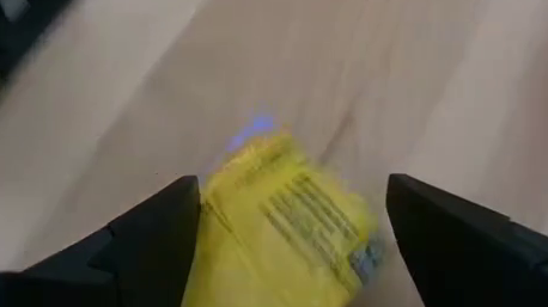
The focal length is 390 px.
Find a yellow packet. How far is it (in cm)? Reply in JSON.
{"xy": [290, 247], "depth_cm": 9.8}
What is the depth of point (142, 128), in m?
0.137
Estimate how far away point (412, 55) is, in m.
0.144
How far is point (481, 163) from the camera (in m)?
0.130
